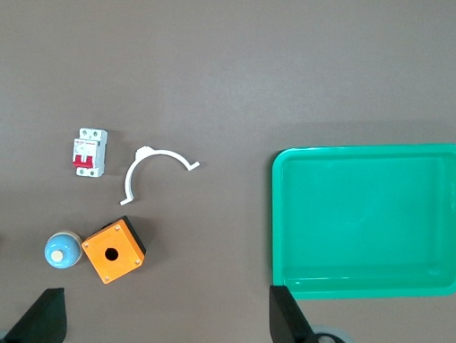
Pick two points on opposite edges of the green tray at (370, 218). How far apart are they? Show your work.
Physical size ≈ 26.1 cm
Opposite edges: (370, 145), (373, 296)
Size in the image = √((373 - 370)² + (296 - 145)²) = 151 px
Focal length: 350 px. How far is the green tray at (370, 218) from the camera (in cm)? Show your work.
Distance from the camera = focal length × physical size / size in the image = 350 × 26.1 / 151 = 60.5 cm
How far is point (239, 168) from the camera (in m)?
0.61
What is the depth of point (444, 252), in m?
0.60
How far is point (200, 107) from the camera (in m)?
0.60
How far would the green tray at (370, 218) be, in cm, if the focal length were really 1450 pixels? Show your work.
Distance from the camera = focal length × physical size / size in the image = 1450 × 26.1 / 151 = 250.6 cm
